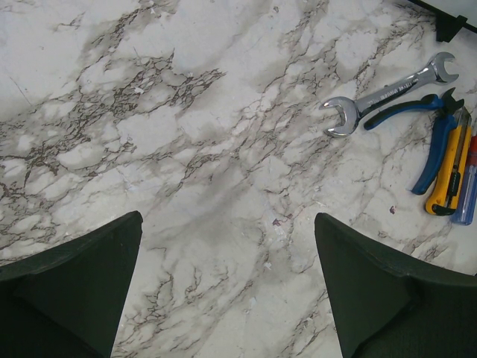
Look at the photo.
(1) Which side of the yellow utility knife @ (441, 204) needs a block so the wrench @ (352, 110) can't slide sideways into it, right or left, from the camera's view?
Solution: Left
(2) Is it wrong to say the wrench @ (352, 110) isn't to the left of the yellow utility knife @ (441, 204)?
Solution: Yes
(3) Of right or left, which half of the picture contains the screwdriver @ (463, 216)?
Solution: Right
